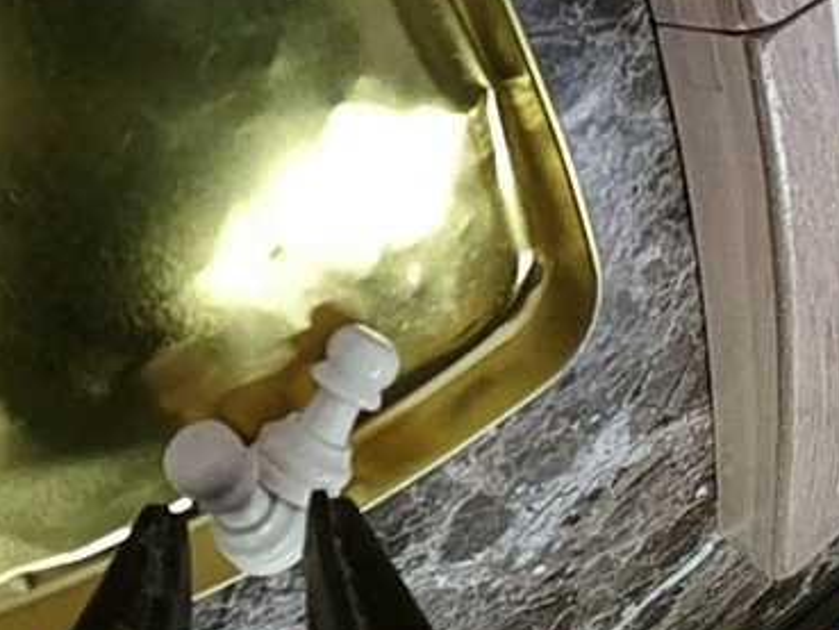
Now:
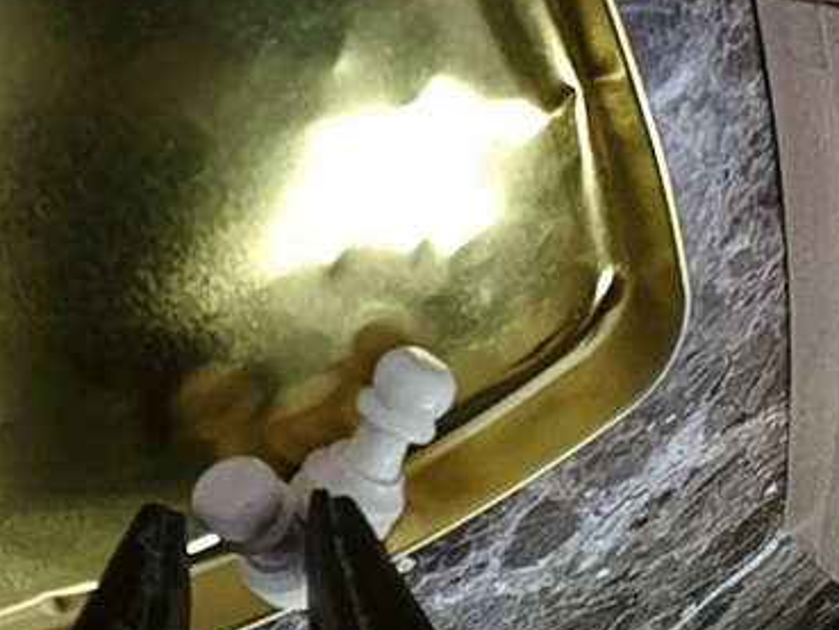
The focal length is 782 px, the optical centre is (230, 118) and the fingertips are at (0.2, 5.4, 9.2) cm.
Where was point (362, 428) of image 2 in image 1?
[318, 396]
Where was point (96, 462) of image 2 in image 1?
[65, 434]
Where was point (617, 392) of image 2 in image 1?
[542, 366]
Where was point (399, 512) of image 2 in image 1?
[347, 479]
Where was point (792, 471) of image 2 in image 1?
[721, 474]
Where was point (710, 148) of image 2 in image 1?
[618, 166]
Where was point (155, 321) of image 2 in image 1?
[116, 298]
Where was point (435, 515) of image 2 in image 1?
[379, 483]
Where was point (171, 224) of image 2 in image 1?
[129, 208]
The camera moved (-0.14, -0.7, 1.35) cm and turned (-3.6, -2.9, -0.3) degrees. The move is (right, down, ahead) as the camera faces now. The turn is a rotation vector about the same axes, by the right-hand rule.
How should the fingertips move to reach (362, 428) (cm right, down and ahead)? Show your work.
In image 1: (318, 396)
Lens distortion: large, but it has little effect on this depth
Corrected for the turn = (318, 396) rotated by (3.6, 2.9, 0.3) degrees = (355, 344)
Shift in y = 344 − 428 = -84 px
Pixels from centre = 344 − 118 = 226 px
Depth = (focal length × move down − pixels from centre × move ahead) / shift = (782 × (-0.7) − 226 × 1.35) / (-84) = (-547.4 − 305.1) / (-84) = -852.5 / (-84) = 10.1 cm
Right of the camera ≈ 1.8 cm
Down from the camera ≈ 4.3 cm
From the fingertips = (right, down, depth) − fingertips = (1.8, 4.3, 10.1) − (0.2, 5.4, 9.2) = (1.6, -1.1, 0.9) cm
Is that point where the fingertips would close? maybe
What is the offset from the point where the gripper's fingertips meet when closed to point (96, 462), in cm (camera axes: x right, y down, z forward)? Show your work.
In image 1: (65, 434)
Lens distortion: large, but it has little effect on this depth
Corrected for the turn = (65, 434) rotated by (3.6, 2.9, 0.3) degrees = (108, 375)
Shift in y = 375 − 462 = -87 px
Pixels from centre = 375 − 118 = 257 px
Depth = (focal length × move down − pixels from centre × move ahead) / shift = (782 × (-0.7) − 257 × 1.35) / (-87) = (-547.4 − 346.95) / (-87) = -894.35 / (-87) = 10.3 cm
Right of the camera ≈ -1.9 cm
Down from the camera ≈ 4.9 cm
From the fingertips = (right, down, depth) − fingertips = (-1.9, 4.9, 10.3) − (0.2, 5.4, 9.2) = (-2.1, -0.5, 1.1) cm
Is that point where the fingertips would close? maybe
